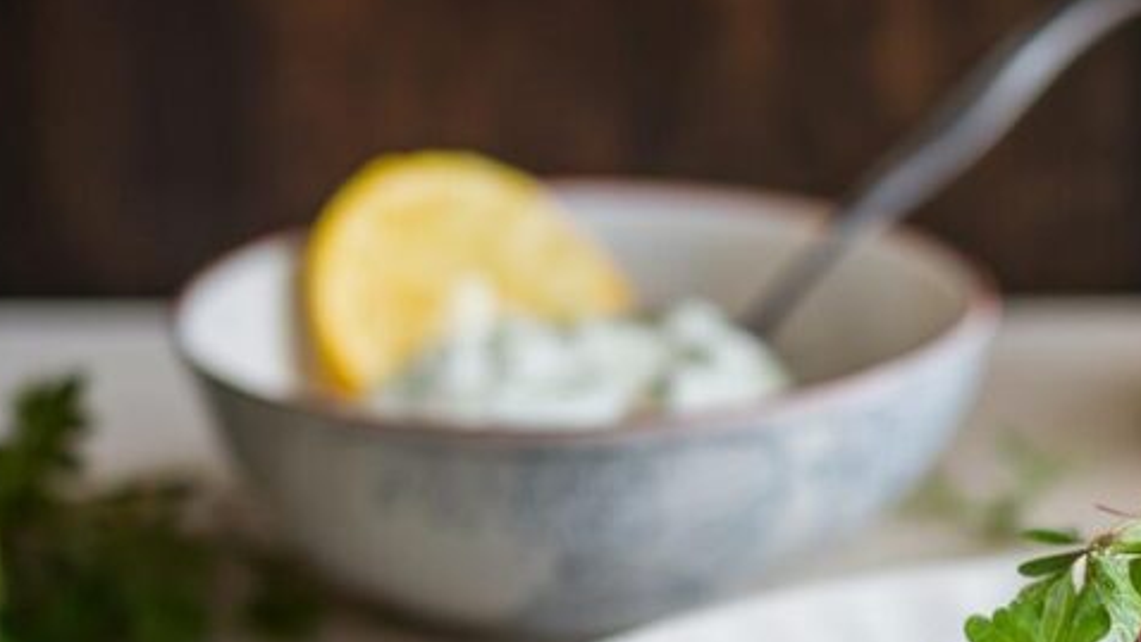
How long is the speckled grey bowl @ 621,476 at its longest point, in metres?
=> 0.147
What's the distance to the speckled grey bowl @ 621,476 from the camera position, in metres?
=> 0.928
